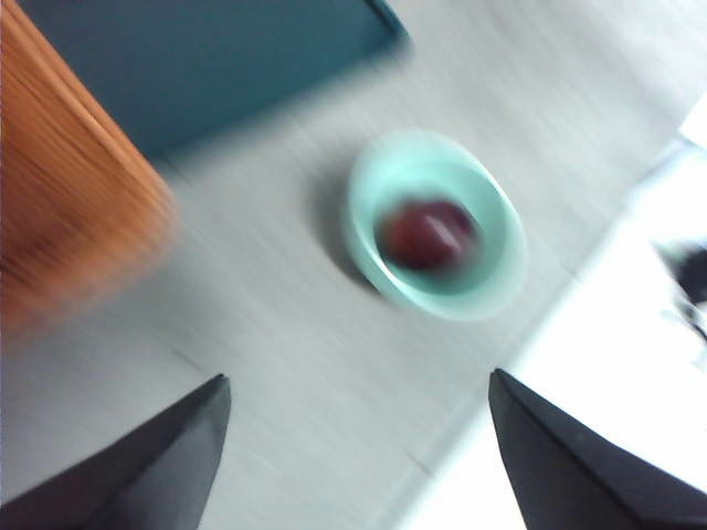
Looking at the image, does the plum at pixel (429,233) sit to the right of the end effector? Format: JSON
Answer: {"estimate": true}
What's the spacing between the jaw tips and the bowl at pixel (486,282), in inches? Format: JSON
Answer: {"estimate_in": 9.4}
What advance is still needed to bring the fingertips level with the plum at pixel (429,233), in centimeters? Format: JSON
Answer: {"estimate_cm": 19.9}
